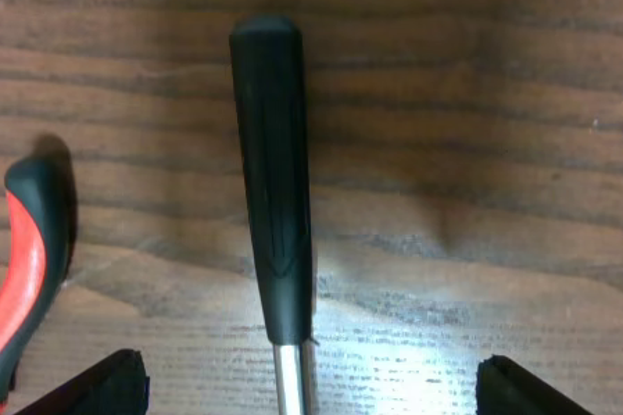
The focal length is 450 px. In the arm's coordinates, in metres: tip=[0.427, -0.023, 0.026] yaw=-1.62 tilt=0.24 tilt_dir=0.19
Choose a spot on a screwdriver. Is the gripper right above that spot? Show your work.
Screwdriver: at (265, 36)
Going straight down, the gripper lands at: (316, 319)
Gap right in the image: about -0.013 m
Gap up in the image: about 0.071 m
Image right, in the arm's axes = (cos(yaw), sin(yaw)) = (cos(-1.62), sin(-1.62)) = (-0.049, -0.999)
Image up, in the arm's axes = (-sin(yaw), cos(yaw)) = (0.999, -0.049)
Move = gap right * image right + gap up * image up = -0.013 * (-0.049, -0.999) + 0.071 * (0.999, -0.049) = (0.072, 0.010) m
Goal = tip + move = (0.427, -0.023) + (0.072, 0.010) = (0.499, -0.013) m
Distance to move = sqrt(0.072^2 + 0.010^2) = 0.073 m
Lined up (within 0.02 m)? 0.073 >= 0.02, so no
